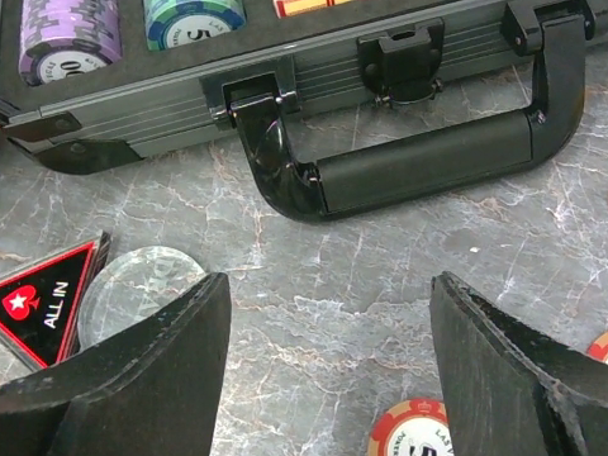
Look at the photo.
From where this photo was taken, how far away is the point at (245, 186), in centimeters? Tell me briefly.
The point at (245, 186) has a depth from the camera of 25.3 centimeters.

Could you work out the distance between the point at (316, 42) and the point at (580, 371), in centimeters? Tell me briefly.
The straight-line distance between the point at (316, 42) and the point at (580, 371) is 15.9 centimeters.

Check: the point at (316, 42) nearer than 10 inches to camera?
Yes

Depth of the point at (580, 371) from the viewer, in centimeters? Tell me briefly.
Relative to the camera, the point at (580, 371) sits at a depth of 7.8 centimeters.

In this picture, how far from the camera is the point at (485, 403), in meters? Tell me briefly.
The estimated depth of the point at (485, 403) from the camera is 0.094 meters.

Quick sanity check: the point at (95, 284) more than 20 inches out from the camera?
No

